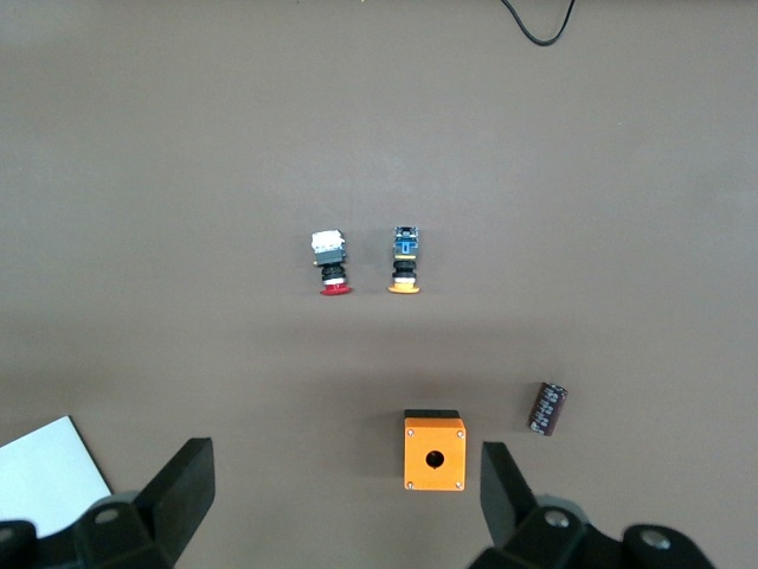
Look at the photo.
In reality, the orange box is 7 centimetres wide.
The distance between the lens and the orange box is 54 centimetres.
